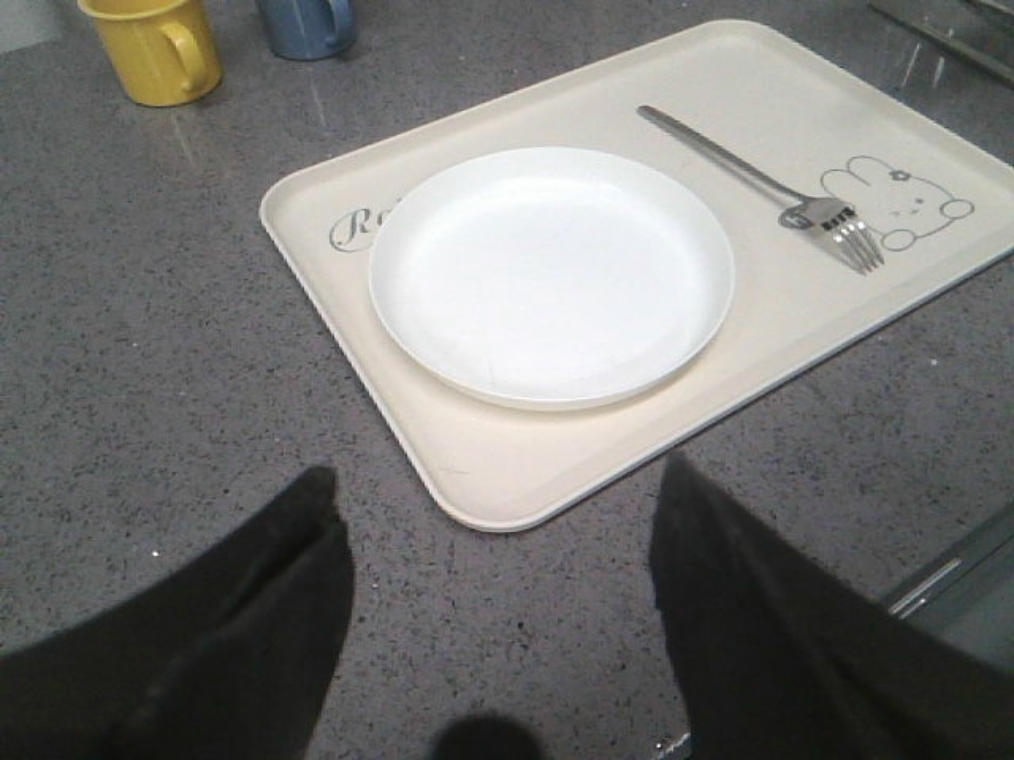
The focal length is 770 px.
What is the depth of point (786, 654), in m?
0.077
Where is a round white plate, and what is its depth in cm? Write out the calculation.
Location: (550, 277)
Endpoints: (369, 278), (732, 278)
Span in the image = 732 - 369 = 363 px
Actual span: about 18.0 cm
Depth = focal length * actual span / span in the image = 770 * 18.0 / 363 = 38.2 cm
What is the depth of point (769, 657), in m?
0.081
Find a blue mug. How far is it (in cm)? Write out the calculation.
Location: (308, 30)
Endpoints: (266, 30), (355, 30)
Span in the image = 355 - 266 = 89 px
Actual span: about 6.4 cm
Depth = focal length * actual span / span in the image = 770 * 6.4 / 89 = 55.4 cm
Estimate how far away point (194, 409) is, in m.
0.361
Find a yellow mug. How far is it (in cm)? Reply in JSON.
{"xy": [160, 43], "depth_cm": 48.9}
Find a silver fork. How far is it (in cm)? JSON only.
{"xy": [832, 214], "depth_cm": 42.4}
